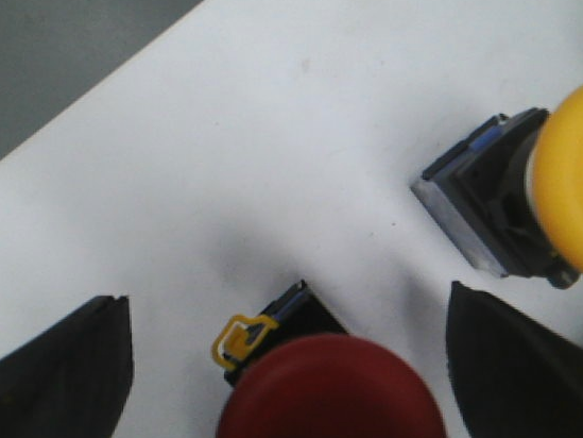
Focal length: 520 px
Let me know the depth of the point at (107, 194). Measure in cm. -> Seen from the camera, the point at (107, 194) lies at a depth of 15.8 centimetres.
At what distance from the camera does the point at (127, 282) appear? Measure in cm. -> Relative to the camera, the point at (127, 282) sits at a depth of 15.8 centimetres.
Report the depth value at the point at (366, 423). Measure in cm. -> The estimated depth of the point at (366, 423) from the camera is 8.4 centimetres.
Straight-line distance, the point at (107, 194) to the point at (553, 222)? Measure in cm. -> distance from the point at (107, 194) to the point at (553, 222) is roughly 12.2 centimetres
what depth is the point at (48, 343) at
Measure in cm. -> Relative to the camera, the point at (48, 343) sits at a depth of 8.5 centimetres.
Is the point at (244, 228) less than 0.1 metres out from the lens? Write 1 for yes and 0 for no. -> 0
